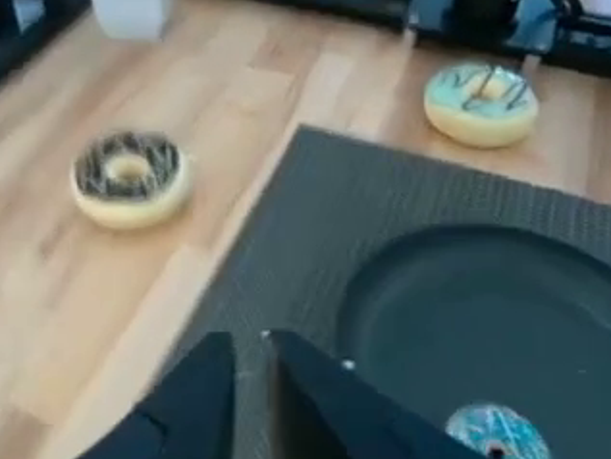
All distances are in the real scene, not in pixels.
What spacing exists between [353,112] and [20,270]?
294 millimetres

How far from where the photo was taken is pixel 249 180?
1.525ft

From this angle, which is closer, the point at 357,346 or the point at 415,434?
the point at 415,434

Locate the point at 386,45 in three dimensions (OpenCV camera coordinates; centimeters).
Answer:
(7.2, -17.1, 61.0)

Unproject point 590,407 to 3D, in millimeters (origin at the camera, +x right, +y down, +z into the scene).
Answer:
(149, 95, 357)

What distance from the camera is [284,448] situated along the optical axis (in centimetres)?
9.2

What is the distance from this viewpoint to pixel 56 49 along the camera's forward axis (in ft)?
1.845

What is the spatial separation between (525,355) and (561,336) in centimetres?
2.7

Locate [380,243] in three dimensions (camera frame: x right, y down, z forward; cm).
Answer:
(4.8, 1.0, 43.4)

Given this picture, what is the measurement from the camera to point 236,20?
2.040ft

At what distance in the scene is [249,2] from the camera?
2.124 feet

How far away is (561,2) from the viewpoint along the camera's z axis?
61.1 cm

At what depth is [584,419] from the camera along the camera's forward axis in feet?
1.154

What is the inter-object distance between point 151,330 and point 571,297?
0.831 ft

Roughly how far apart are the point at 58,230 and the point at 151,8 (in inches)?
9.55

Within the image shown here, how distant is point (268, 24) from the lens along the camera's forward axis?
24.42 inches

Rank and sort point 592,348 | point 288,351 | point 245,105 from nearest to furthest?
point 288,351, point 592,348, point 245,105

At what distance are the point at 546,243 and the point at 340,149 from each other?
0.164 metres

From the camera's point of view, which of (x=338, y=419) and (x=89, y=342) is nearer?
(x=338, y=419)

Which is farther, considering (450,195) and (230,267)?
(450,195)

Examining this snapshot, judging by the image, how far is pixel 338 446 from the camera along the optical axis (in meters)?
0.069

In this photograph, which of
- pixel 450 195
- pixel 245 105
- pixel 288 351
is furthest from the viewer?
pixel 245 105

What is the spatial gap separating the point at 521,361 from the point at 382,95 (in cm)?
26.6
